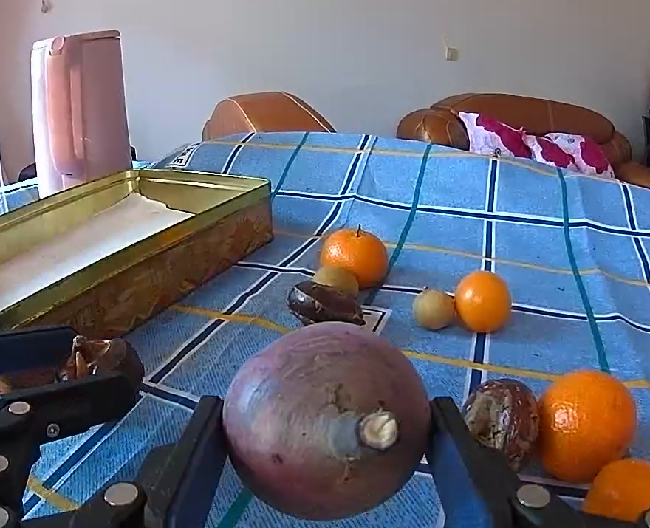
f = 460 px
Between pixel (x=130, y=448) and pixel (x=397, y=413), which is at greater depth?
Pixel (x=130, y=448) is further.

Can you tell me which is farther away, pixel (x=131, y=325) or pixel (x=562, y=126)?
The farther one is pixel (x=562, y=126).

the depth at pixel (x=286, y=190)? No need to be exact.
I'd estimate 49 cm.

